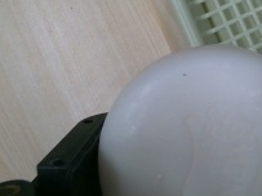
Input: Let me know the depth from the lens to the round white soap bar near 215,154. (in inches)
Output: ~2.5 in.
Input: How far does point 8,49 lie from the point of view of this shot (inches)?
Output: ~8.6 in.
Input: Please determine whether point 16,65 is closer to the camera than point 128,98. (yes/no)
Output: No.
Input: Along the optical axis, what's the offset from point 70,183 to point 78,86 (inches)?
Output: ~5.4 in.
